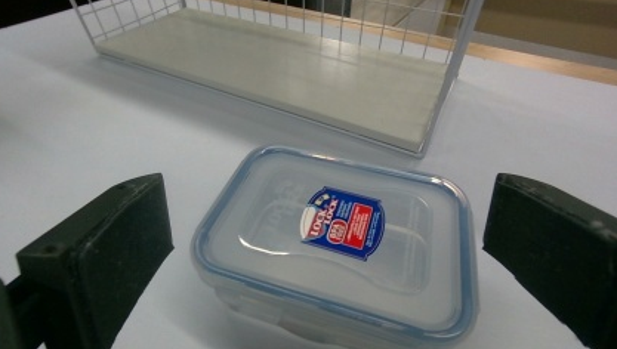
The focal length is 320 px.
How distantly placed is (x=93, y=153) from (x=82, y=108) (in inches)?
3.13

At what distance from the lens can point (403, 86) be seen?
1.025ft

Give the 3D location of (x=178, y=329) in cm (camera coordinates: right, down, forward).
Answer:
(-6.7, 8.0, 16.5)

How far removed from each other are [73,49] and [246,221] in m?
0.41

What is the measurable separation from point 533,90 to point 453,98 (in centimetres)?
8.7

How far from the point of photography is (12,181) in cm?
24.3

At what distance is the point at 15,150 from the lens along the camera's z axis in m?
0.27

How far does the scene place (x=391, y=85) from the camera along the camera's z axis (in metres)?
0.31

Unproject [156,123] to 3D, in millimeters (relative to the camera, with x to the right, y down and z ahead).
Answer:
(-140, -47, 294)

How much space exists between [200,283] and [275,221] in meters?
0.07

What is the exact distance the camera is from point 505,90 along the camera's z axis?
0.33m

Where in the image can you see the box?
(339, 240)

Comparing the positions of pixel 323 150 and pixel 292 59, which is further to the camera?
pixel 292 59

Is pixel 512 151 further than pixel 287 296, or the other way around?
pixel 512 151

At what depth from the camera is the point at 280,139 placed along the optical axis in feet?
0.91

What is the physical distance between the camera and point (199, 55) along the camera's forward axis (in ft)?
1.20

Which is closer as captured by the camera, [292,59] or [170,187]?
[170,187]

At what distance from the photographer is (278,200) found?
163 mm
